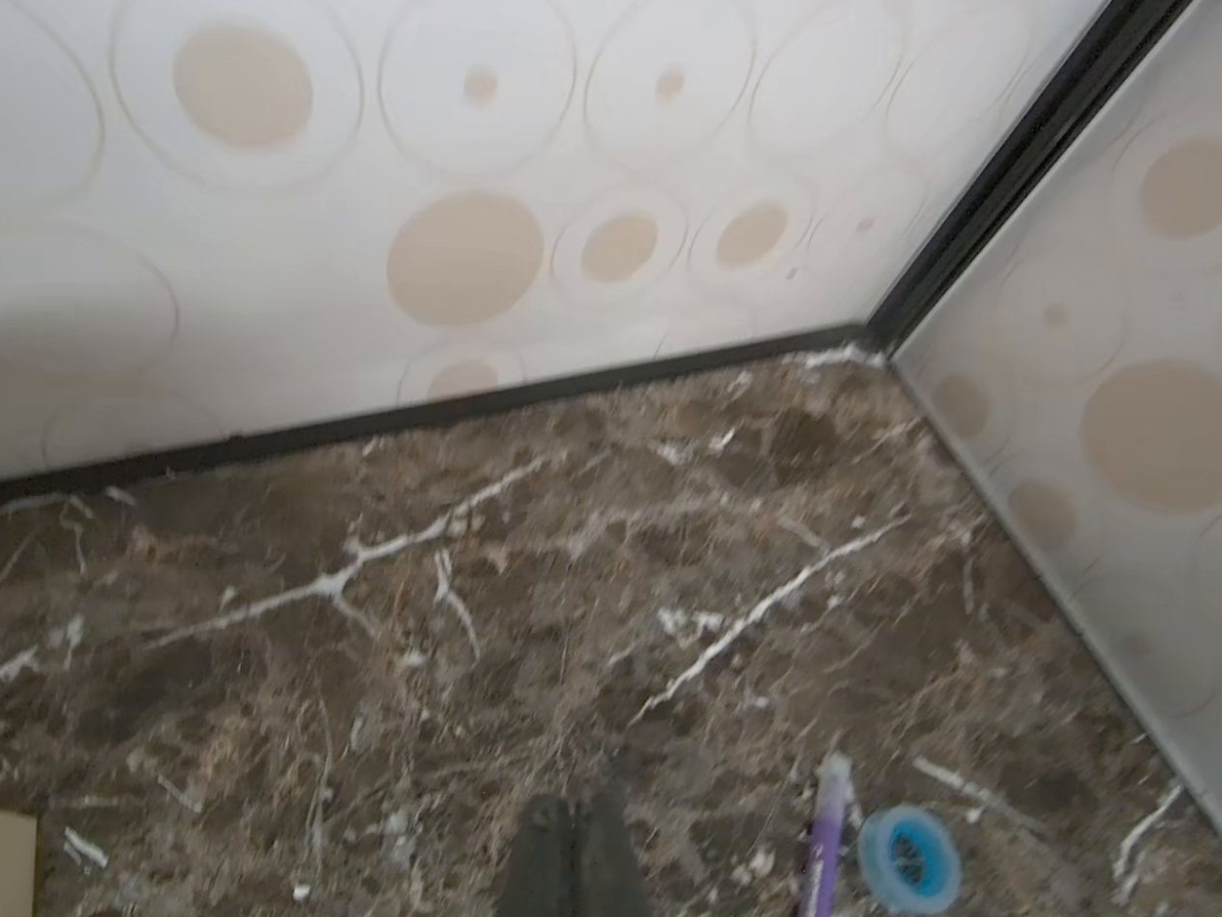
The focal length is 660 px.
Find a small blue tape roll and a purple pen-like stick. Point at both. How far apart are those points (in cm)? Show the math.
Small blue tape roll: pixel (910, 859), depth ≈ 37.2 cm
Purple pen-like stick: pixel (832, 782), depth ≈ 38.8 cm
Offset across the image ≈ 5.1 cm
Depth offset = 38.8 - 37.2 = 1.6 cm
Distance = √(offset across the image² + depth offset²) = √(5.1² + 1.6²) = 5.3 cm
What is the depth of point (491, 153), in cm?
37.3
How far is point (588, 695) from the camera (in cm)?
39.6
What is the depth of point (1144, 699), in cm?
51.6
